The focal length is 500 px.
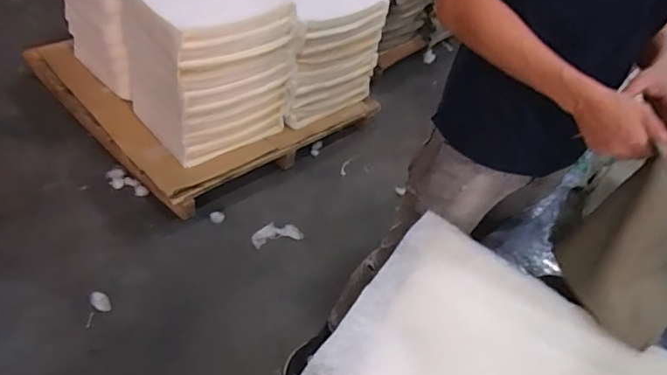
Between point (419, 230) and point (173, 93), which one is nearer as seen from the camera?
point (419, 230)

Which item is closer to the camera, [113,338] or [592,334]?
[592,334]

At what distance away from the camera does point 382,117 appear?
2351 mm

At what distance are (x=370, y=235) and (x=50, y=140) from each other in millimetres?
1288

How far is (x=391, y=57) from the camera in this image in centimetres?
270.6

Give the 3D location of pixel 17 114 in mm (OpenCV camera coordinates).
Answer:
(-1275, -292, 1950)

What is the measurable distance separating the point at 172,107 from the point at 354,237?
0.822m

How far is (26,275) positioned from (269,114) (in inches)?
39.96

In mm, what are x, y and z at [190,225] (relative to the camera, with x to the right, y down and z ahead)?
(-518, 139, 1768)

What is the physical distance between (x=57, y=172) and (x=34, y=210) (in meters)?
0.184

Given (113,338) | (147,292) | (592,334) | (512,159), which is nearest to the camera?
(592,334)

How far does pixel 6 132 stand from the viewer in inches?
74.08

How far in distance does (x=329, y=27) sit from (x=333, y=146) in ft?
1.716

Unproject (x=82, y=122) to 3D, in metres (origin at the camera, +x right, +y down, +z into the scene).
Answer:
(-1.004, -0.258, 1.954)

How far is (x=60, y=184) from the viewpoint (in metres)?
1.793

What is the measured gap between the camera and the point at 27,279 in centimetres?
150.1

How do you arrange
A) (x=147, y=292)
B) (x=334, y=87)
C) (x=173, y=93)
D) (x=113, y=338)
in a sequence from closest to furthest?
1. (x=113, y=338)
2. (x=147, y=292)
3. (x=173, y=93)
4. (x=334, y=87)

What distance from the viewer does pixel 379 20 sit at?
2037 millimetres

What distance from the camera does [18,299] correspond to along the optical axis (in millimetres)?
1437

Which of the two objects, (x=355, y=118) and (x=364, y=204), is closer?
(x=364, y=204)

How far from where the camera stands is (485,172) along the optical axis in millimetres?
955

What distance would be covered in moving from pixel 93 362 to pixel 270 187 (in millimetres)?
915

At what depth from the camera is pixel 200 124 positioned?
5.663 ft
